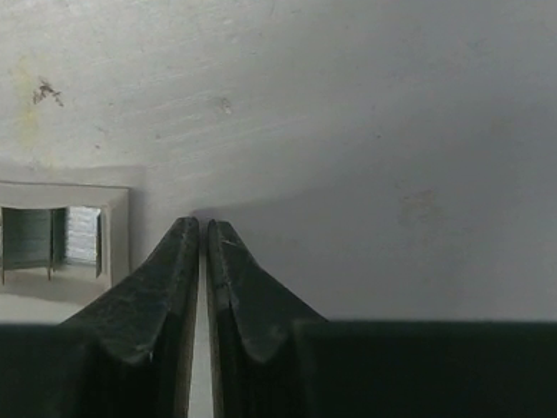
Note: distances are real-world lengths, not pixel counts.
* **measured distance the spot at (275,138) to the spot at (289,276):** 38 millimetres
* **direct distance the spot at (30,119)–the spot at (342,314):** 98 millimetres
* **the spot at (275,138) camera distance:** 141 millimetres
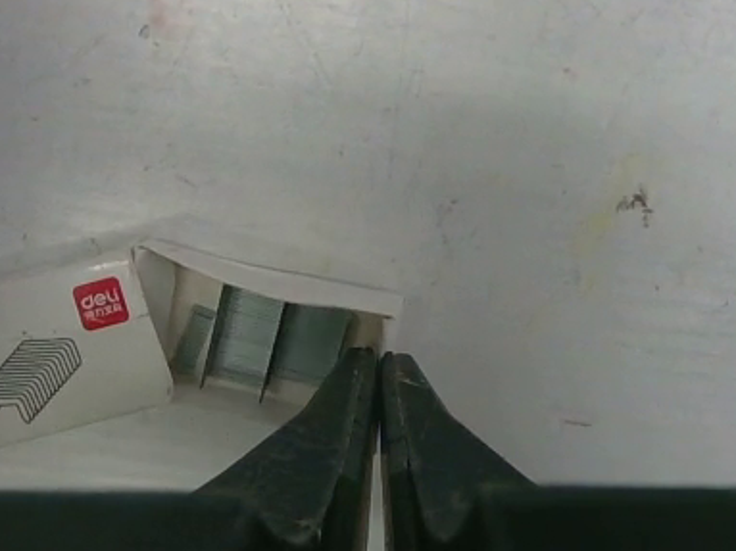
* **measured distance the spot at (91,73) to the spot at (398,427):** 91 millimetres
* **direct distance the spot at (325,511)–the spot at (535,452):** 106 millimetres
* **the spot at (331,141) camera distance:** 148 millimetres
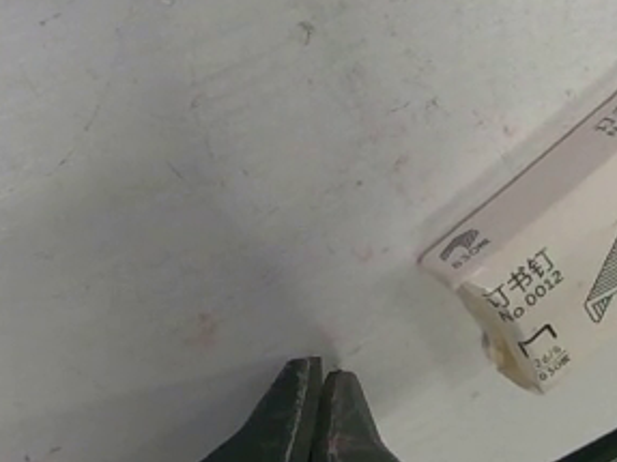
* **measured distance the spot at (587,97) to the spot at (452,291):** 42 millimetres
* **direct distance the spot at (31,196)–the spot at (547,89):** 85 millimetres
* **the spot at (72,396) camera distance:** 137 millimetres
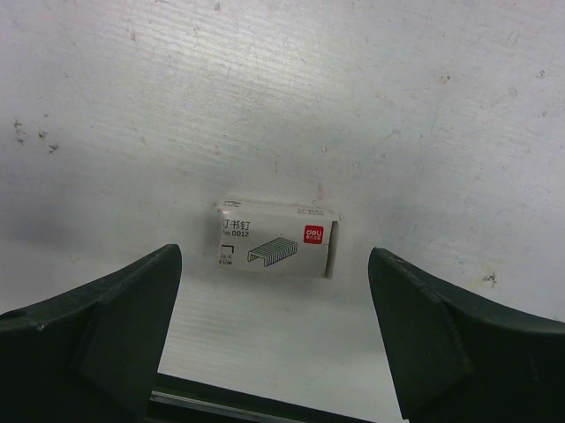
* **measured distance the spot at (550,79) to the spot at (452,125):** 46 millimetres
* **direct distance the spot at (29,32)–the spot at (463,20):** 190 millimetres
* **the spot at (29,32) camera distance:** 152 millimetres
